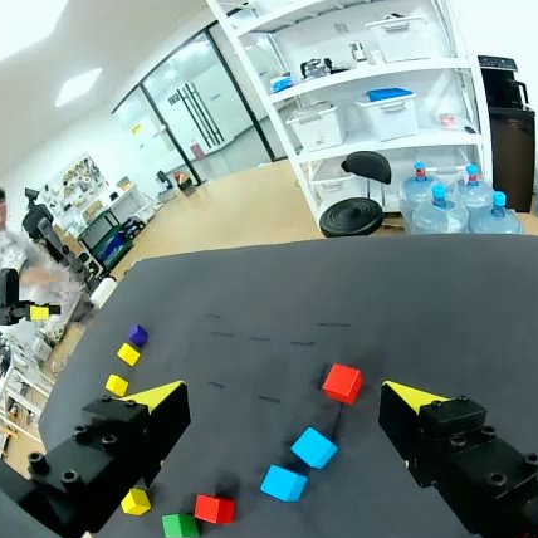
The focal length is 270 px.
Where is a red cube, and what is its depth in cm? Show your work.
Position in the image: (345, 380)
Edge pixels: (336, 399), (349, 367)
Size in the image = sqrt((349 - 336)**2 + (399 - 367)**2) = 35 px
Real size ~ 3.5 cm
Depth = focal length * real size / size in the image = 270 * 3.5 / 35 = 27.0 cm
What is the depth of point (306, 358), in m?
0.327
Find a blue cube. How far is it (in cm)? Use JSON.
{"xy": [314, 449], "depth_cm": 21.6}
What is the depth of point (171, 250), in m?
2.657
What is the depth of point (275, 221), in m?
2.148
